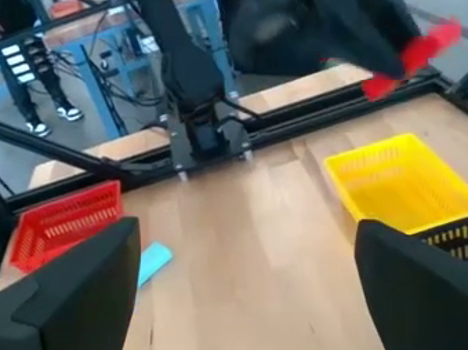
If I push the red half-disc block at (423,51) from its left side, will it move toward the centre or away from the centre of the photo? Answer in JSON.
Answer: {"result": "away from the centre"}
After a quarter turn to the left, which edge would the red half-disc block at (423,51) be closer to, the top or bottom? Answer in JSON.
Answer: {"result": "top"}
